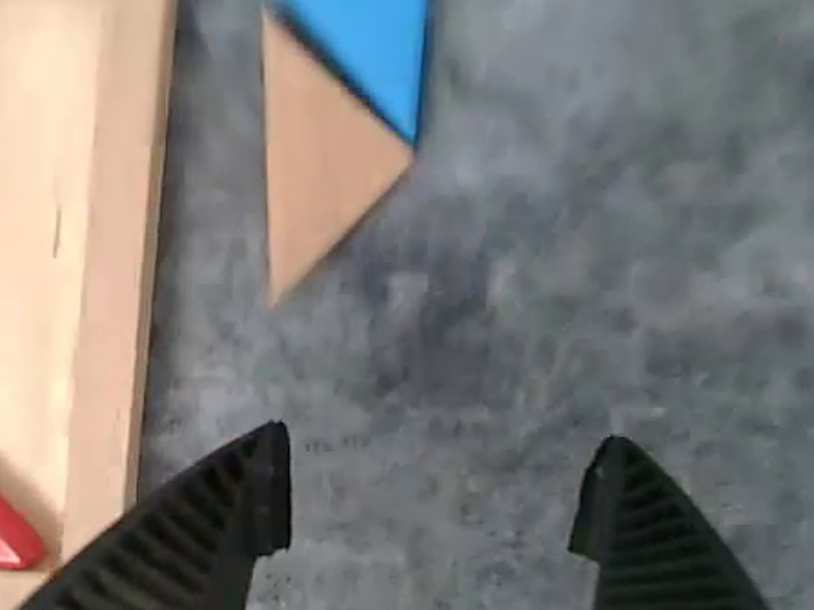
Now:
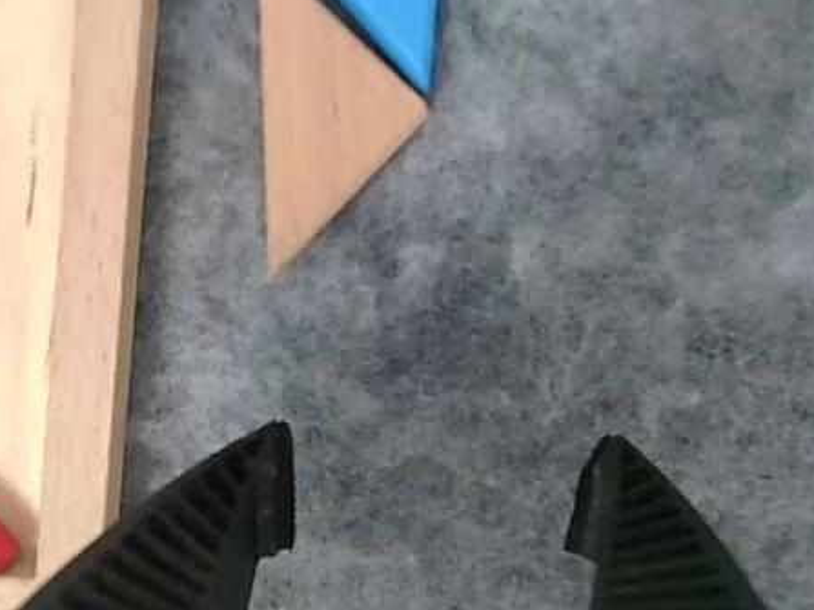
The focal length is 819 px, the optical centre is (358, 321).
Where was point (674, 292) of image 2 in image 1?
[638, 316]
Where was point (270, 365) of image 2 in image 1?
[272, 381]
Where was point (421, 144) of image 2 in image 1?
[407, 186]
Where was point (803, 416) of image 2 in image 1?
[757, 428]
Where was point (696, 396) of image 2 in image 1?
[659, 409]
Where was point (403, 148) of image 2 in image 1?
[391, 189]
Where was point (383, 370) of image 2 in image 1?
[374, 386]
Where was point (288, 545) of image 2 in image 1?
[285, 544]
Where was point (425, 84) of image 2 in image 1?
[411, 133]
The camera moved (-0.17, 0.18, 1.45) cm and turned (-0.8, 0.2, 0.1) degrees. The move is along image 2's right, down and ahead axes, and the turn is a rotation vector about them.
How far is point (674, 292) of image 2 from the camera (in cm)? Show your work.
In image 1: (638, 316)
Lens distortion: small
Without the rotation = (638, 316) rotated by (0.8, -0.2, -0.1) degrees = (635, 304)
Parallax in x = 635 - 674 = -39 px
Pixels from centre = 635 - 358 = 277 px
Depth = (focal length · move right - pixels from centre · move ahead) / parallax = (819 · (-0.17) - 277 · 1.45) / (-39) = (-139.23 - 401.65) / (-39) = -540.88 / (-39) = 13.9 cm
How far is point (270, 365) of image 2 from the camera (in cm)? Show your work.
In image 1: (272, 381)
Lens distortion: small
Without the rotation = (272, 381) rotated by (0.8, -0.2, -0.1) degrees = (269, 370)
Parallax in y = 370 - 365 = 5 px, too small to triangulate
Depth ≈ 13.3 cm
